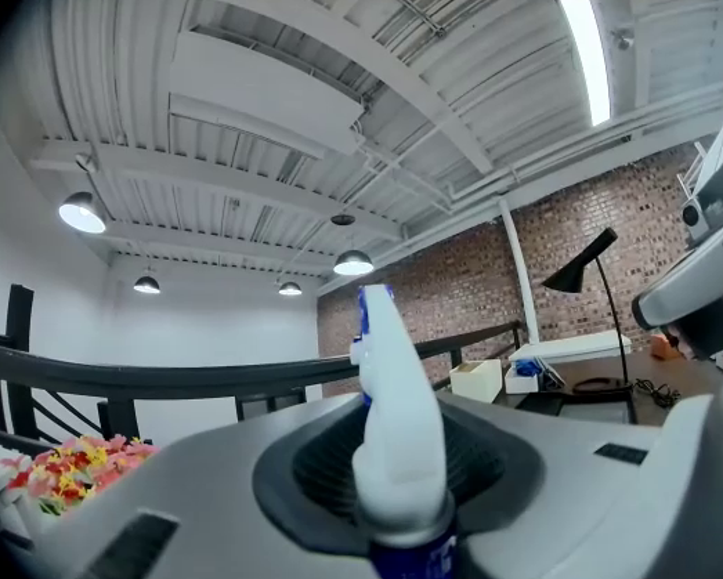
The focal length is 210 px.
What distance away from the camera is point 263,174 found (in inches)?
96.10

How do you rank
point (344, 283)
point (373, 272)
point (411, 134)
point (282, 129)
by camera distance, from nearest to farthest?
point (282, 129) → point (411, 134) → point (373, 272) → point (344, 283)

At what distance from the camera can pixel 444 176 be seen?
264.0cm

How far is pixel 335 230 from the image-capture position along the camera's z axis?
3.972m

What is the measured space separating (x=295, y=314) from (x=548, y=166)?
6.152 meters

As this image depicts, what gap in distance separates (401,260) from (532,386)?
141.40 inches

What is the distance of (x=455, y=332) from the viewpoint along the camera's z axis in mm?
2966

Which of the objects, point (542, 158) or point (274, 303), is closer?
point (542, 158)

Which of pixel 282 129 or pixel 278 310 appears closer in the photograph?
pixel 282 129

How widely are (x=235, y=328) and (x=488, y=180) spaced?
575.6 cm

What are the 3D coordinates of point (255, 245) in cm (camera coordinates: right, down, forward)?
(-220.1, -90.0, 410.7)

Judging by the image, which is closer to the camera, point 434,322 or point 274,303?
point 434,322

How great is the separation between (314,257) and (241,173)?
9.046 ft

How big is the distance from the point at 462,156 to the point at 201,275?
5.699 metres

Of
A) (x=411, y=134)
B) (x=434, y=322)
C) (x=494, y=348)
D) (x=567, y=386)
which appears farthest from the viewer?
(x=434, y=322)

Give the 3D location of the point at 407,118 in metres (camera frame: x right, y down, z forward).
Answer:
(0.420, -1.797, 1.775)

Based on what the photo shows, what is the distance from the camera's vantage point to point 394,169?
94.56 inches

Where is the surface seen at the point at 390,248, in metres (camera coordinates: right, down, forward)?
(0.581, -0.851, 4.164)

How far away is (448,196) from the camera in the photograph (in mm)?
2880

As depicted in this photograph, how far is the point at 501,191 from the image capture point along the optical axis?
2.442 meters

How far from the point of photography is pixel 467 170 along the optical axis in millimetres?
2488

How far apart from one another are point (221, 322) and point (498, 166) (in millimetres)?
6119

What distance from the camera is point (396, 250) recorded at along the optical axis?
13.115ft
